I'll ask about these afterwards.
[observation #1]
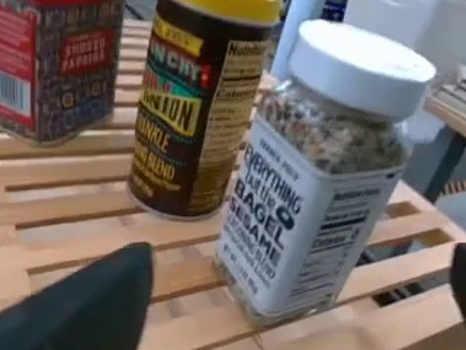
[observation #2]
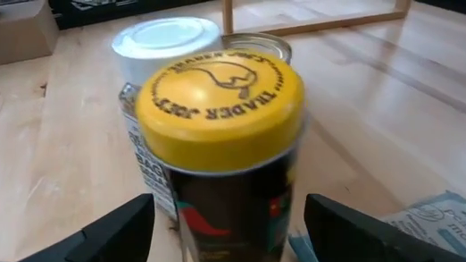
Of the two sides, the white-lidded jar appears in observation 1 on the right.
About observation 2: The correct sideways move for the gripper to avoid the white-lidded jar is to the right.
